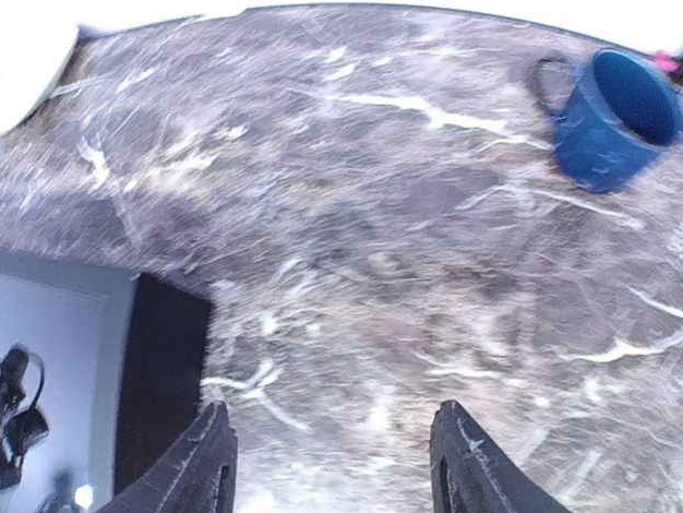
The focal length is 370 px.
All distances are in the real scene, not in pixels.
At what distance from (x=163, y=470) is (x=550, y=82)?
1.283 feet

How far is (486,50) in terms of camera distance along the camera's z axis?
307 millimetres

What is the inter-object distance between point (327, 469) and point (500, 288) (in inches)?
6.74

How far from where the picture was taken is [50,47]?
0.373 m

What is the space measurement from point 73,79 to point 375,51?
0.381 metres

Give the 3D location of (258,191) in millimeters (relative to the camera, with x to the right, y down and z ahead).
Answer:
(-65, -50, 283)

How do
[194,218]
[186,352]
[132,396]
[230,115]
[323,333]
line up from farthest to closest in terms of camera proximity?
[230,115] → [194,218] → [323,333] → [186,352] → [132,396]

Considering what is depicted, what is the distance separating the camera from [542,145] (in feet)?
0.902

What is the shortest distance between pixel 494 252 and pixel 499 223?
2.3cm

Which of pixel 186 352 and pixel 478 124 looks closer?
pixel 186 352

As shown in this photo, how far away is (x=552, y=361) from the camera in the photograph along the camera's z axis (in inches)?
8.98

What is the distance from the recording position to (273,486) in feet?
0.726

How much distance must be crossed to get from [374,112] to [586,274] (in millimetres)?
213

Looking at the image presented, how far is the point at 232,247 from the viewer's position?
27.1 cm

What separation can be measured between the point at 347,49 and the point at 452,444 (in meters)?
0.340

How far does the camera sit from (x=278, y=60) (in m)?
0.321

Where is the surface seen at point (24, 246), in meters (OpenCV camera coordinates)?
(-0.333, -0.011, 0.295)

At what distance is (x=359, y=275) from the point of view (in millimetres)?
258

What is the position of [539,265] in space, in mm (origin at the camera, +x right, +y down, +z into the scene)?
(145, 7, 248)

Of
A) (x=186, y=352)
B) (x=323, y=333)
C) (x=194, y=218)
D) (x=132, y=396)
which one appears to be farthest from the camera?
(x=194, y=218)

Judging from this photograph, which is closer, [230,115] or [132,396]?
[132,396]

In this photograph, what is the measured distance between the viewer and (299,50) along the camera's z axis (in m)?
0.323

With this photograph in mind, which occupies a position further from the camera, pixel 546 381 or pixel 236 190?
pixel 236 190
